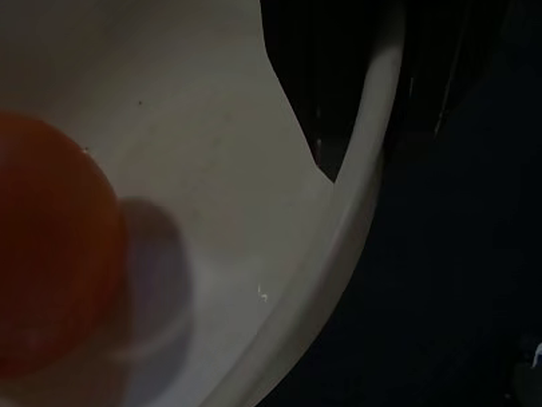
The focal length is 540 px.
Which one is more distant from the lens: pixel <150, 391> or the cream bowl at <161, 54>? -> the cream bowl at <161, 54>
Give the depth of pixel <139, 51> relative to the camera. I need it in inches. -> 6.2 inches
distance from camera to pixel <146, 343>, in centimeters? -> 12.5 centimeters
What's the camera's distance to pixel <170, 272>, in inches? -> 5.2 inches
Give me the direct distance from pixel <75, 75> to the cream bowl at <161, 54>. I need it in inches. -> 1.1 inches
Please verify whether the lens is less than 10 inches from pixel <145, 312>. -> yes
